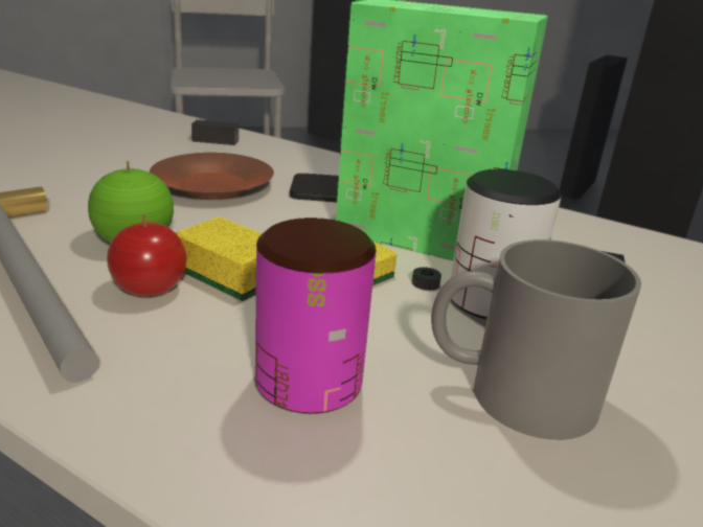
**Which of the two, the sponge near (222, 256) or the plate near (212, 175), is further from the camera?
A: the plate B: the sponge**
A

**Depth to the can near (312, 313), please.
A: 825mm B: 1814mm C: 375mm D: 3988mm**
C

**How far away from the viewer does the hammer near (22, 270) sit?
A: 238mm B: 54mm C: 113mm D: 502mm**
D

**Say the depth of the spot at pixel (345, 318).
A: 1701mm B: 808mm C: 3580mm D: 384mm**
D

